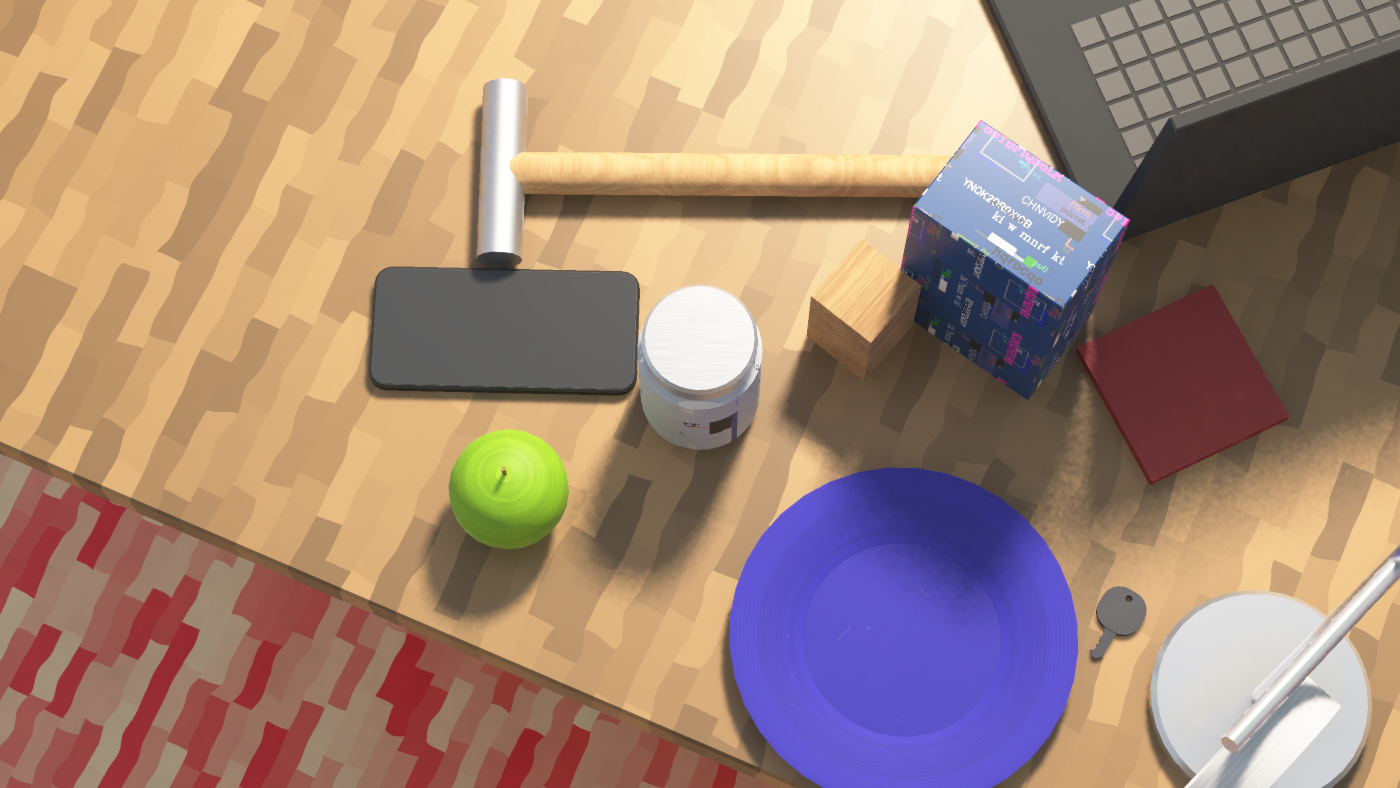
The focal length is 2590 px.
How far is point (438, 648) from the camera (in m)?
2.372
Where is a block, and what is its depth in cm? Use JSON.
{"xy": [862, 309], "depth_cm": 145.4}
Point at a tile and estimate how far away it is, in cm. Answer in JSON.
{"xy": [1181, 384], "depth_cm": 150.2}
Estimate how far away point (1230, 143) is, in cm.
139.6
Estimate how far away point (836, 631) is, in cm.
146.2
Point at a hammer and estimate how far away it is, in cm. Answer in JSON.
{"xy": [656, 174], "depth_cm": 152.6}
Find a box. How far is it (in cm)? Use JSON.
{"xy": [1008, 258], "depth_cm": 136.8}
